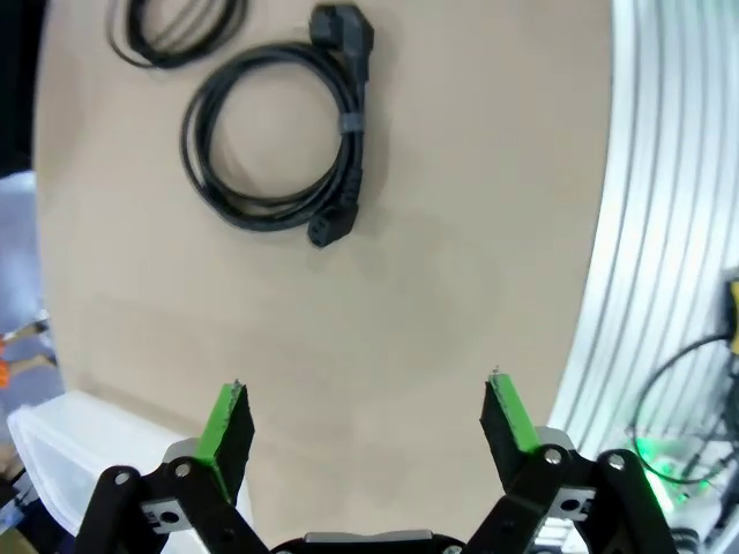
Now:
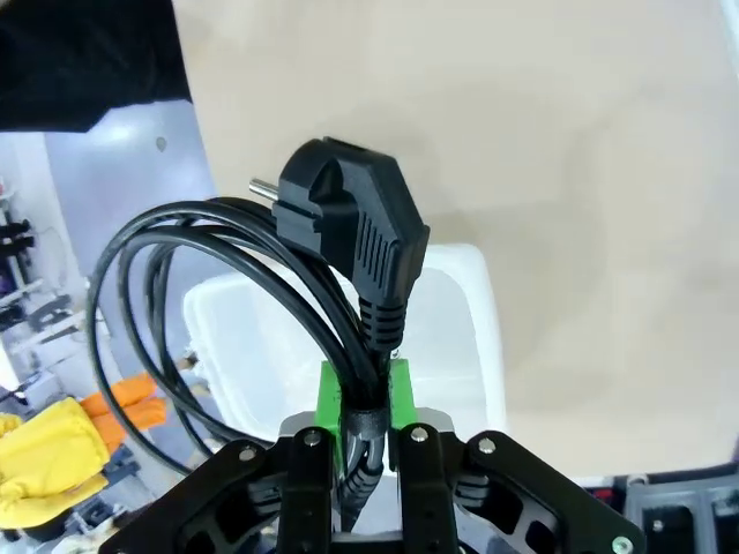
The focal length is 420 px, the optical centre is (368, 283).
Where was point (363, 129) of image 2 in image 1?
[163, 330]
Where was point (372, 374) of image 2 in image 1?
moved
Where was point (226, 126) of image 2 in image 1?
[57, 252]
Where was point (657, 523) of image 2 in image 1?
out of view
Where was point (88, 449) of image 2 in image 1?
out of view
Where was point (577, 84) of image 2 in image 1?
[360, 382]
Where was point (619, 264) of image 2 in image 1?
[358, 511]
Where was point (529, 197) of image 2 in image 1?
[291, 446]
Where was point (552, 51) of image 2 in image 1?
[347, 345]
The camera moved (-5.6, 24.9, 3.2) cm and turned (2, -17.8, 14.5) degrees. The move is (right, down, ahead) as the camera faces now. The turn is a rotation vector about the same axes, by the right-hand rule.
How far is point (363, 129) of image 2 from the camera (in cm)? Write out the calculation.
Same point in image 1: (163, 330)
Lens distortion: too large to triangulate
Depth ~ 39.9 cm
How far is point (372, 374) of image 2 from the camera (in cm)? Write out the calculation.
Same point in image 1: it moved, so can't triangulate
Depth ~ 13.0 cm
